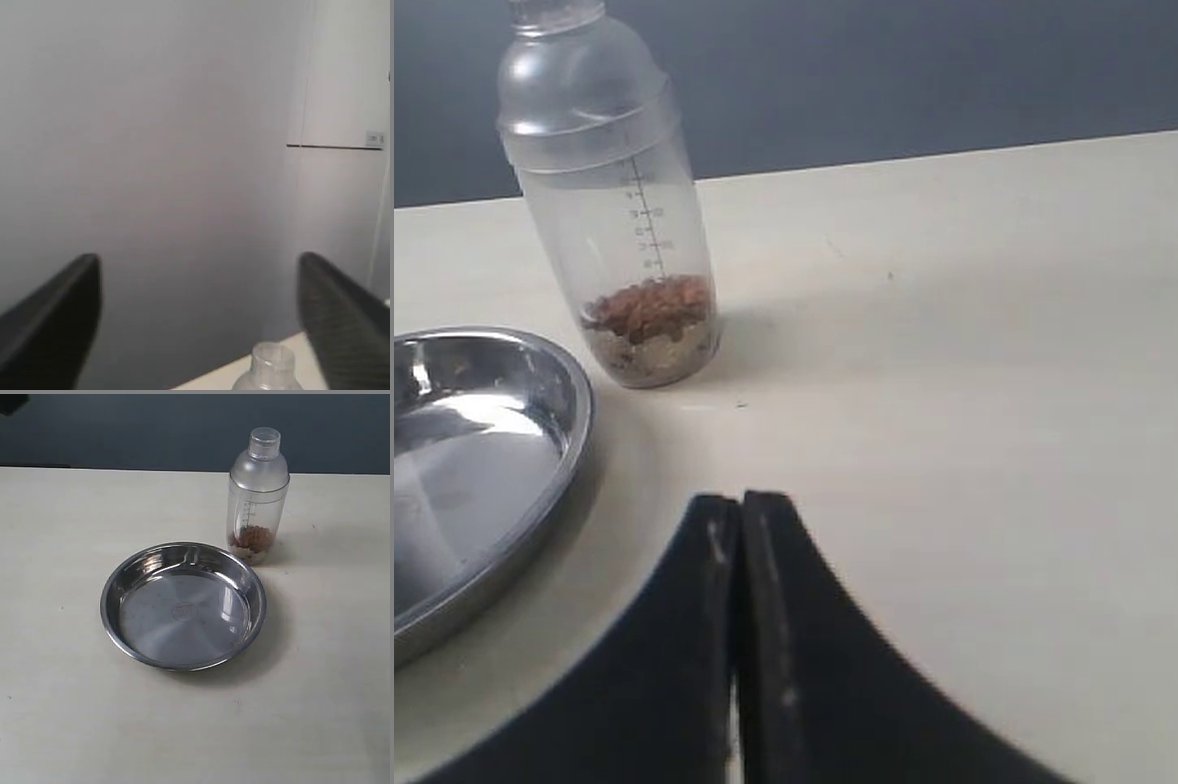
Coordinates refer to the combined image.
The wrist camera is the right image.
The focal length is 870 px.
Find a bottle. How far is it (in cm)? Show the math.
Location: (607, 202)
Endpoints: (524, 196), (684, 146)
Span in pixels = √((684 - 524)² + (196 - 146)²) = 168 px
Actual span ≈ 7.6 cm
Distance from the camera = focal length · actual span / span in pixels = 870 · 7.6 / 168 = 39.4 cm
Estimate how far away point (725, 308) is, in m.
0.495
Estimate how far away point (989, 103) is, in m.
0.920
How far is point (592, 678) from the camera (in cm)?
7.3
